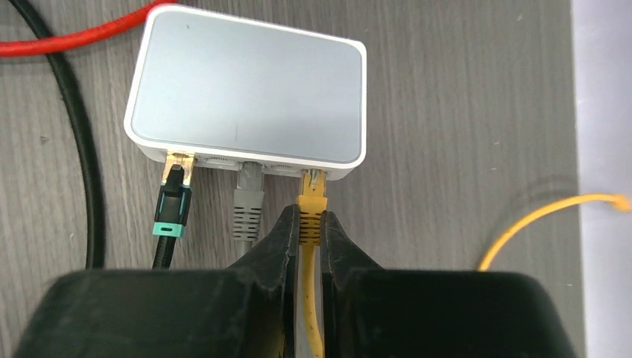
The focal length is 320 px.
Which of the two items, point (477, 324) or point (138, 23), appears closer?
point (477, 324)

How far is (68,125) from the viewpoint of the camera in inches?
5.83

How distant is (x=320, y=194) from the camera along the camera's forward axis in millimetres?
136

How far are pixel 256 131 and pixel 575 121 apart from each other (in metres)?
0.313

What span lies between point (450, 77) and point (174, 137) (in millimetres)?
200

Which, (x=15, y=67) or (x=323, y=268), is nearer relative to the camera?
(x=323, y=268)

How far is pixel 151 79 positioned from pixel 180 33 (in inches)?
0.88

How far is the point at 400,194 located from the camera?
0.220m

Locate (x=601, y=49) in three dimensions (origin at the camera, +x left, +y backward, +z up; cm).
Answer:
(-25.8, -29.1, 11.9)

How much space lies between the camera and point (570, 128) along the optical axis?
292 millimetres

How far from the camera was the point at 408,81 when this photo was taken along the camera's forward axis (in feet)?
0.727

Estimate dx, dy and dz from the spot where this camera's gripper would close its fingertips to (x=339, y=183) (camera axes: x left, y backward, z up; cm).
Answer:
(-1.7, -5.3, 1.4)

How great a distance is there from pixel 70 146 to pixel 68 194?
0.022 m

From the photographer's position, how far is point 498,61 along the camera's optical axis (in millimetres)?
255

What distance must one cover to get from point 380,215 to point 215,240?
105 millimetres

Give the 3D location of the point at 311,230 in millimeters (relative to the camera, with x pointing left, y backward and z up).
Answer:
(2, -113, -18)

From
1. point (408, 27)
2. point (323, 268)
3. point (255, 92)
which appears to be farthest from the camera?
point (408, 27)

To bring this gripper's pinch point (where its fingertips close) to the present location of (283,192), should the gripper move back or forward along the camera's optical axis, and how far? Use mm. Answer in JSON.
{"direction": "forward", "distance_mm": 38}

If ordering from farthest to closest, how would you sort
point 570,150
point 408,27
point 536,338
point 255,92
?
1. point 570,150
2. point 408,27
3. point 255,92
4. point 536,338

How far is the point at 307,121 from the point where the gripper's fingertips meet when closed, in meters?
0.044

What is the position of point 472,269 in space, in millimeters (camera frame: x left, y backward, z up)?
(-124, -256, -72)

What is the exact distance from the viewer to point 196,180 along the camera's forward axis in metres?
0.170

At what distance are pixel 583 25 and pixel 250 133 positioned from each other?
344 mm

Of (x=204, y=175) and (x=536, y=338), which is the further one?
(x=204, y=175)

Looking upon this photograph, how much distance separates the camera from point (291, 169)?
13.8 centimetres

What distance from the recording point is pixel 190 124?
121 mm

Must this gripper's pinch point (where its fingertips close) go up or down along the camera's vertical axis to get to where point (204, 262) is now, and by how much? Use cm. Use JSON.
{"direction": "down", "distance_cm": 2.7}
